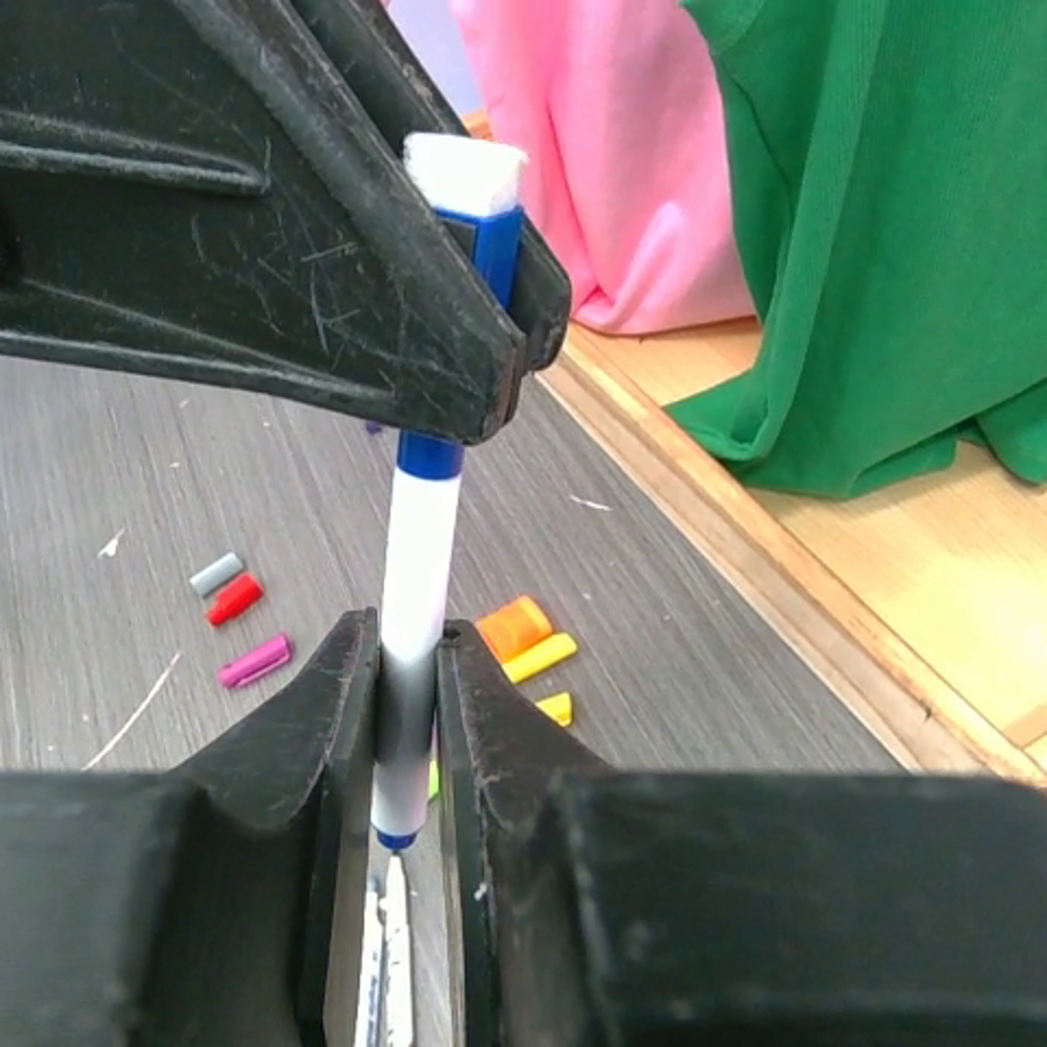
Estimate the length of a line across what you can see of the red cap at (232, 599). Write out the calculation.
True size ≈ 3.4 cm
Edge pixels: (207, 619), (256, 582)
Size in pixels = √((256 − 207)² + (619 − 582)²) = 61 px
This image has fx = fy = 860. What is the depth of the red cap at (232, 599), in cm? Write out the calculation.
Depth = focal length × true size / size in pixels = 860 × 3.4 / 61 = 47.9 cm
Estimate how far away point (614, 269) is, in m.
0.523
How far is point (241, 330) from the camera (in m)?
0.103
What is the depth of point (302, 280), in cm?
9.5
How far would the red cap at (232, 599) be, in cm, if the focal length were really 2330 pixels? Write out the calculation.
Depth = focal length × true size / size in pixels = 2330 × 3.4 / 61 = 129.9 cm
